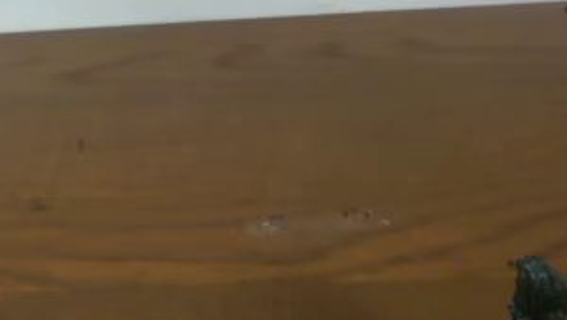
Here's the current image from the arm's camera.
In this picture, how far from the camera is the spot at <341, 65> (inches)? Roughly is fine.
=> Looks like 20 inches.
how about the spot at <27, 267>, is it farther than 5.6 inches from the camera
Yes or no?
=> Yes
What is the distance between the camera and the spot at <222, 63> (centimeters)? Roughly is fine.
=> Depth: 52 centimeters.
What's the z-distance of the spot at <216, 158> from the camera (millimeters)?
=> Close to 410 millimeters.
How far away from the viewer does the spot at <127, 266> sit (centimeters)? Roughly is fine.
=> 33 centimeters from the camera.
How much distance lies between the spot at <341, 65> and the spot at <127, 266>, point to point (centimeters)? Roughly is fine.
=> 26 centimeters
